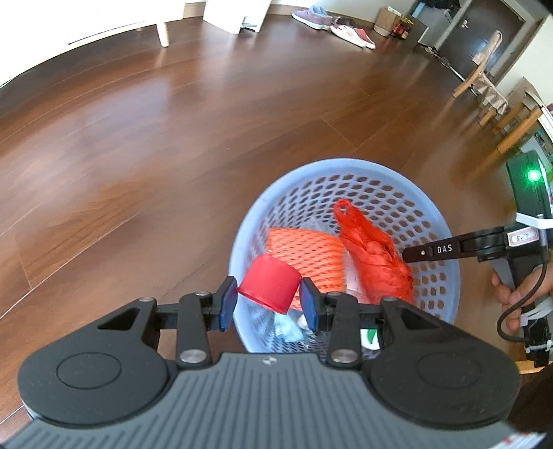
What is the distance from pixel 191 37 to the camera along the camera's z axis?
728mm

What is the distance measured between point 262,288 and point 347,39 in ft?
5.479

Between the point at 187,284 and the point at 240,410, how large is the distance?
35.7 centimetres

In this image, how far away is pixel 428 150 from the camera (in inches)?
33.27

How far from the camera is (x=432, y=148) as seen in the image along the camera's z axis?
2.851 ft

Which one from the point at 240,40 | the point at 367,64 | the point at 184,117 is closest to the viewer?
the point at 184,117

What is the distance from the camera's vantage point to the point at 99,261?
0.338 m

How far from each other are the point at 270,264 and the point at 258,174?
39.2 centimetres

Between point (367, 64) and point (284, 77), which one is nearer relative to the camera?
point (284, 77)

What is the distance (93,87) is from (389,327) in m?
0.783

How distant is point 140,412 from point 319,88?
90.8 centimetres

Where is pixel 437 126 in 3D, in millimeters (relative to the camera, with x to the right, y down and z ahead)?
(781, -481, 1016)

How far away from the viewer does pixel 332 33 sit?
124.7 cm

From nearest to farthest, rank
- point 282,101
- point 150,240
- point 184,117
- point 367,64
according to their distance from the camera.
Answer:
point 150,240
point 184,117
point 282,101
point 367,64

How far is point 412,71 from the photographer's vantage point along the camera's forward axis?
140.7 cm

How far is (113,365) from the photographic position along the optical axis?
0.164 feet

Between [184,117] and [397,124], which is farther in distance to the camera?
[397,124]

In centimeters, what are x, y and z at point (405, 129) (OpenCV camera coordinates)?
(49.1, -36.5, 85.2)

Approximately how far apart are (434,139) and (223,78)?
2.862ft

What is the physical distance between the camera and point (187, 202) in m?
0.436

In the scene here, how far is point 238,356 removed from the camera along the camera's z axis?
6.1 cm

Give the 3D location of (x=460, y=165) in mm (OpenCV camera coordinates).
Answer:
(811, -265, 910)

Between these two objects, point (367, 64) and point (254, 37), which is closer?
point (254, 37)
